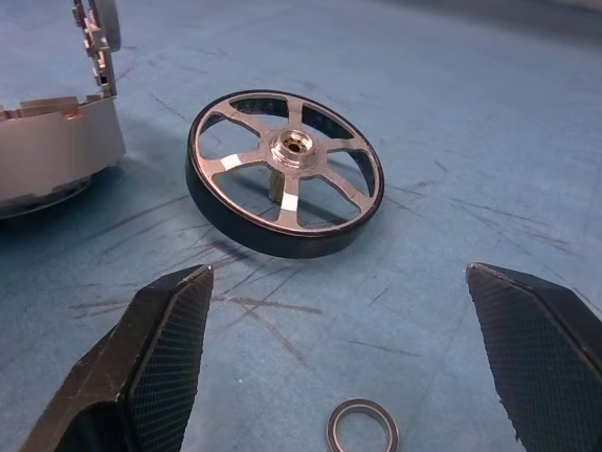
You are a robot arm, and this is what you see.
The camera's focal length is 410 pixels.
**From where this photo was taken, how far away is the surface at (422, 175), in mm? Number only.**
222

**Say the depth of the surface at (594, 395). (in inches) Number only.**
2.4

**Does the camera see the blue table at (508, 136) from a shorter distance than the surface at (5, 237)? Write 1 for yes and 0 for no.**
0

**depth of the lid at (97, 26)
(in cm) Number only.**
16.8

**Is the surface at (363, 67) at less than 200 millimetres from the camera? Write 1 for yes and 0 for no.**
0

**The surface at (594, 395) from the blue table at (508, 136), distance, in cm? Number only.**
23.1

